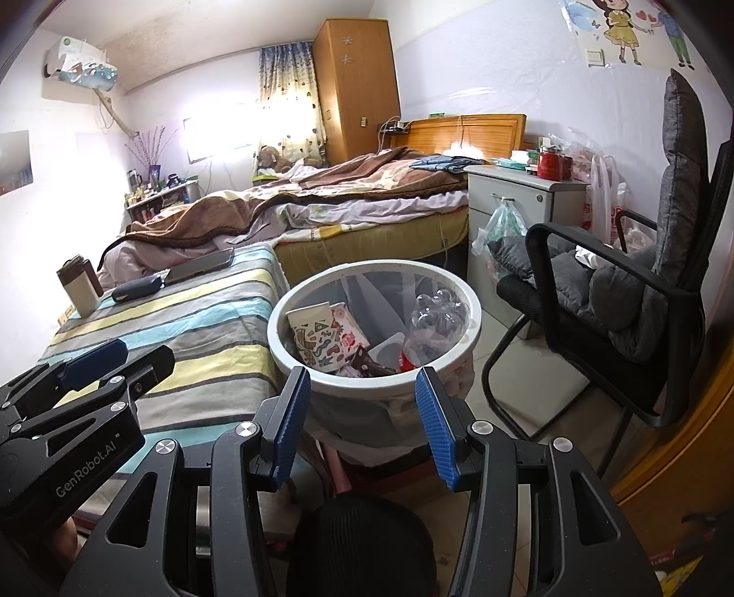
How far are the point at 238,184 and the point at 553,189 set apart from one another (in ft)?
9.38

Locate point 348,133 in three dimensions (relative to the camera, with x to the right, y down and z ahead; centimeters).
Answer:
(-9.0, -142.3, 204.7)

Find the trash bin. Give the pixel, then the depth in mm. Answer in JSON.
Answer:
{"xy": [374, 294], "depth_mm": 425}

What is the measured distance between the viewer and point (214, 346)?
0.962ft

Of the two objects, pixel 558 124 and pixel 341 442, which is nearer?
pixel 341 442

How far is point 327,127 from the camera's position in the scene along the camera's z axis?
237.9 centimetres

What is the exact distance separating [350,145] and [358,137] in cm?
10.2

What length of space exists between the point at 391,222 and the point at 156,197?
2.44 metres

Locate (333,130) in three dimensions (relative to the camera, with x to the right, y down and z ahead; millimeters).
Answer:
(-241, -1617, 2263)

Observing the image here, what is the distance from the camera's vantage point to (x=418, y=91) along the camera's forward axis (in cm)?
169.2

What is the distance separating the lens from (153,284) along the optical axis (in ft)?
1.47

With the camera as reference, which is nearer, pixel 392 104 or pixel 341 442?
pixel 341 442

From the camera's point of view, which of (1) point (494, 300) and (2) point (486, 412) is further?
(1) point (494, 300)

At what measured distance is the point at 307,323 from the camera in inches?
12.17

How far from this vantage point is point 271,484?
6.4cm

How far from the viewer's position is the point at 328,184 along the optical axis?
1607mm

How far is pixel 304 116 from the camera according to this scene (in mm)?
2432

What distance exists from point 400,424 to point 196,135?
10.537ft
